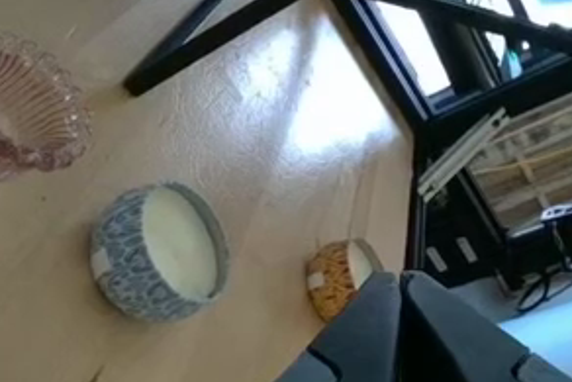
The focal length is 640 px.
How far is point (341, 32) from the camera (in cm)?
71.2
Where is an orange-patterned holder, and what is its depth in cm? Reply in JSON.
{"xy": [343, 261], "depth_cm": 42.0}
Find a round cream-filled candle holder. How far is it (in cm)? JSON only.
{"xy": [157, 239], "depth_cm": 27.0}
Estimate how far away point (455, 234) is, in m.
0.866
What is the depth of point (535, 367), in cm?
7.1
